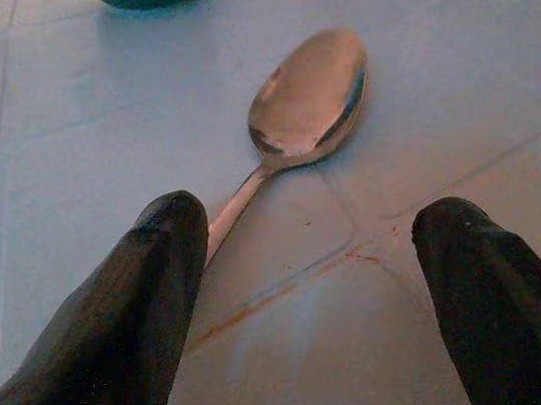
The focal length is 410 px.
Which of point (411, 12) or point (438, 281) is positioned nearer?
point (438, 281)

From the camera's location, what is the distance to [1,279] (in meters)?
0.117

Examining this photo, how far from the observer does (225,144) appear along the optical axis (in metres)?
0.153

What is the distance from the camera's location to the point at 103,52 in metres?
0.209

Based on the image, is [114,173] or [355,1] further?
[355,1]

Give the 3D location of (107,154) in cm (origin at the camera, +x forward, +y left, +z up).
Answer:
(15.5, 6.2, 1.8)

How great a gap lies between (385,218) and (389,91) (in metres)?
0.071

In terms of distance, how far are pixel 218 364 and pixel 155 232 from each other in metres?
0.042

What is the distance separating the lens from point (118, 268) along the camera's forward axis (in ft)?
0.222

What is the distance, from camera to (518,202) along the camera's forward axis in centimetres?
13.1

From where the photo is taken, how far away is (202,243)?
0.100 meters

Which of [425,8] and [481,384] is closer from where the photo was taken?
[481,384]

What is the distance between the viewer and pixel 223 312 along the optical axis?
109mm

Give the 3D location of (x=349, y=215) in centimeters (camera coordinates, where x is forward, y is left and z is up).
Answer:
(13.0, -2.5, -0.4)

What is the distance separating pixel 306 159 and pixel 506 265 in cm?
8.1

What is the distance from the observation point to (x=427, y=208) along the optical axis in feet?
0.312

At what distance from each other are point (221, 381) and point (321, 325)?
28 millimetres

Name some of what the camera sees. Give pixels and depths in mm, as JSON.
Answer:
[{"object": "spoon", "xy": [301, 118], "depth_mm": 146}]
